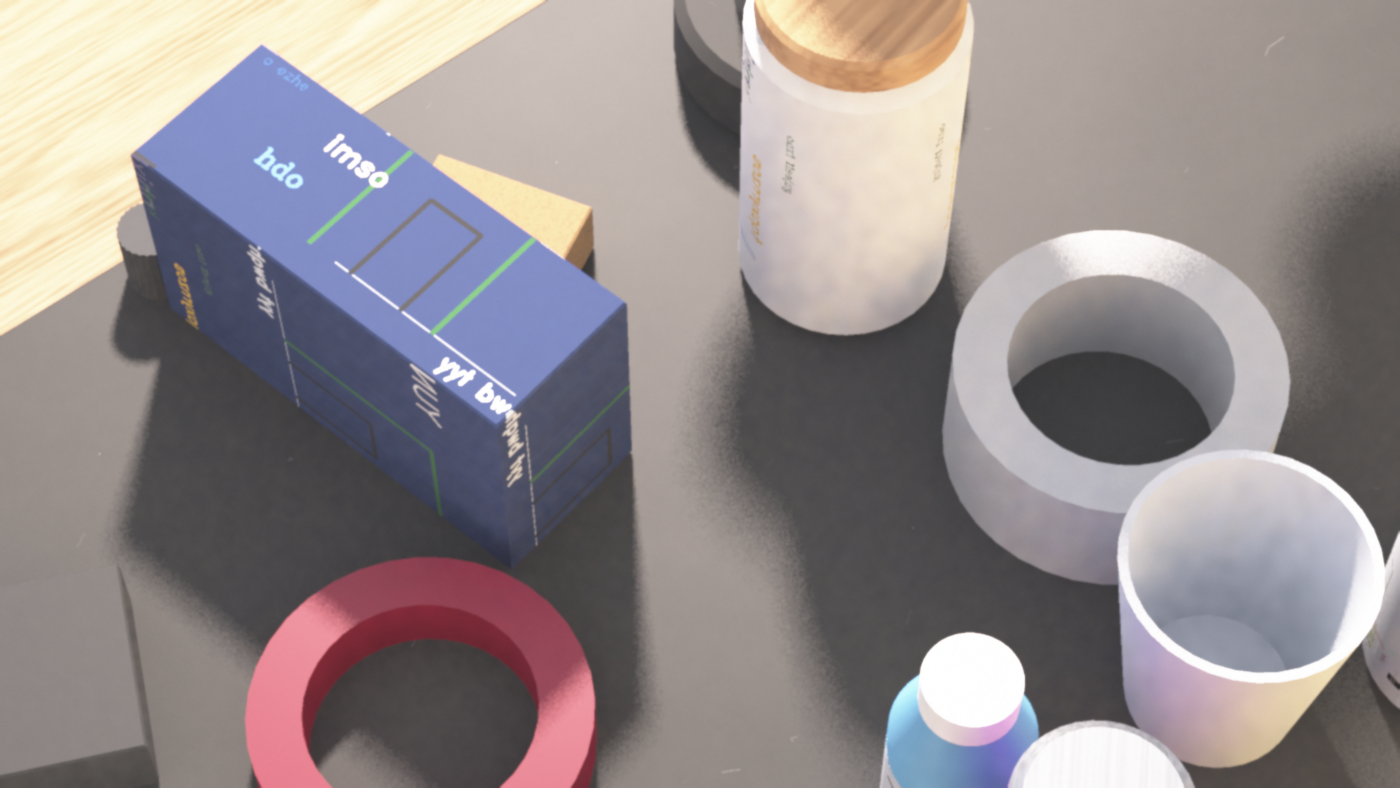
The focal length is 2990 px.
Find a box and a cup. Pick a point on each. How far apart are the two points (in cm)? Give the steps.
Box: at (389, 303), depth ≈ 95.8 cm
Cup: at (1239, 600), depth ≈ 98.9 cm
Gap in the image plane ≈ 29.4 cm
Depth gap = 98.9 - 95.8 = 3.1 cm
Distance = sqrt(gap in the image plane^2 + depth gap^2) = sqrt(29.4^2 + 3.1^2) = 29.6 cm
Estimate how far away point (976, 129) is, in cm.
111.1
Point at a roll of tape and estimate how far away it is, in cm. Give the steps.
Pixel: (1108, 313)
Edge pixels: (964, 505), (1235, 276)
Span in pixels = sqrt((1235 - 964)^2 + (505 - 276)^2) = 355 px
True span ≈ 12.1 cm
Distance = focal length * true span / span in pixels = 2990 * 12.1 / 355 = 101.9 cm
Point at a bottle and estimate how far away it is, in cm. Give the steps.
Pixel: (960, 719)
Edge pixels: (891, 711), (1032, 711)
Span in pixels = 1032 - 891 = 141 px
True span ≈ 4.2 cm
Distance = focal length * true span / span in pixels = 2990 * 4.2 / 141 = 89.1 cm
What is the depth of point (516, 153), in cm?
110.5
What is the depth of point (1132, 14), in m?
1.141
